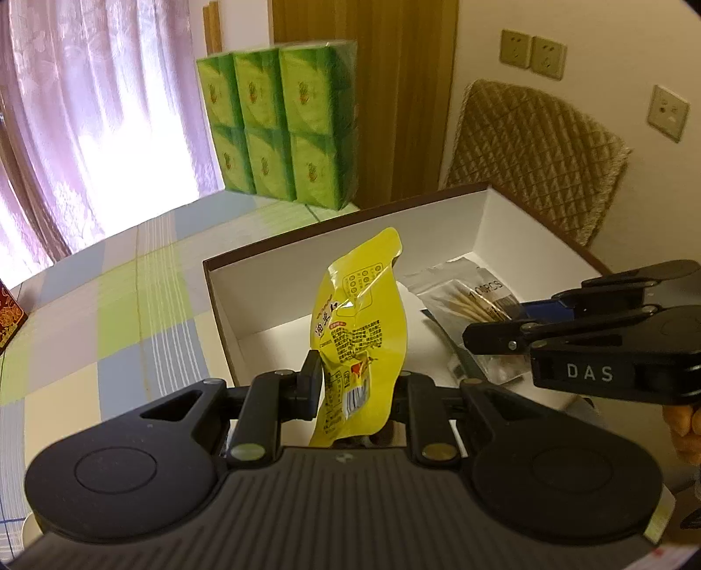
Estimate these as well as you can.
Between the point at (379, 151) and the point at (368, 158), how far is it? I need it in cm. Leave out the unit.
3.7
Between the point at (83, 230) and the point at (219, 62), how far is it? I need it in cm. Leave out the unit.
117.7
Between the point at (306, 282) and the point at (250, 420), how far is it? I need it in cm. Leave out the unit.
26.5
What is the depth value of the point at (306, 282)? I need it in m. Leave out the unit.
0.336
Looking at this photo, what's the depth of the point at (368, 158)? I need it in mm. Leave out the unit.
751
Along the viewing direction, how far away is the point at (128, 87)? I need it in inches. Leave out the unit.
34.4
